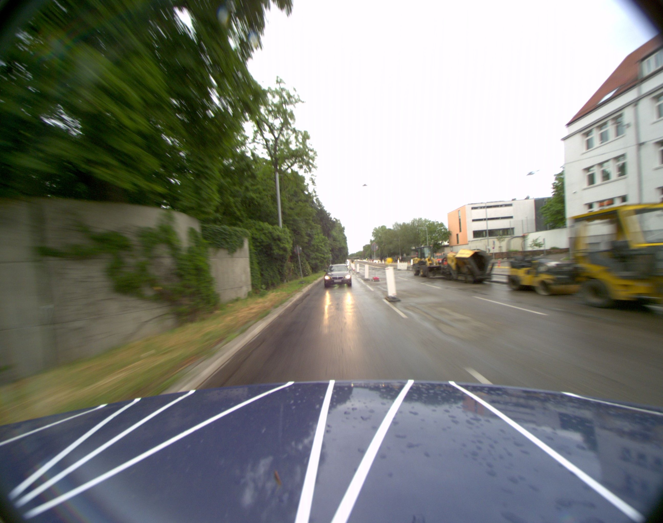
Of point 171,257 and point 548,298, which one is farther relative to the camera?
point 548,298

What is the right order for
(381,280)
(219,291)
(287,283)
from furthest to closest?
(287,283) > (381,280) > (219,291)

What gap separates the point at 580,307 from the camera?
6.92 metres

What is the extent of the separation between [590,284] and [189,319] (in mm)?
12069

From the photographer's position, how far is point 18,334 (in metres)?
5.30

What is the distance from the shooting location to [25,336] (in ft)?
17.5

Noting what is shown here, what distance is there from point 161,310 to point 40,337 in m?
2.30

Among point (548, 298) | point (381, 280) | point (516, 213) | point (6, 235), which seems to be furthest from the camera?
point (516, 213)

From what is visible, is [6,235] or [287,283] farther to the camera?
[287,283]

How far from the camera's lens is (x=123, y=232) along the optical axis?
20.6ft

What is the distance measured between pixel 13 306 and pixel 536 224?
7876cm

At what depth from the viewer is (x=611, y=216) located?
591 cm

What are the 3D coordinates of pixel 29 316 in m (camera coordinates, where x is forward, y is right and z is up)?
(5.37, -7.00, -1.21)

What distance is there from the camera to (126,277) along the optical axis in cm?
628

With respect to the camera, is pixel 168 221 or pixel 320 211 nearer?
pixel 168 221

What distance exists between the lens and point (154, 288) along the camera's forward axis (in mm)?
6590

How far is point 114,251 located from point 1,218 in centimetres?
207

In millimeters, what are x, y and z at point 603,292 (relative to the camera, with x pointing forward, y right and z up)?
(6160, 7166, -743)

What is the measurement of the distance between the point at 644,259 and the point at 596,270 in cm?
99

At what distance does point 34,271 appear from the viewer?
5410mm

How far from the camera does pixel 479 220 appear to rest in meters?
59.2

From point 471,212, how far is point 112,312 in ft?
226

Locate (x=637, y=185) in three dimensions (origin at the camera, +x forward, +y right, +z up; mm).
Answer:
(20273, 26560, 6895)
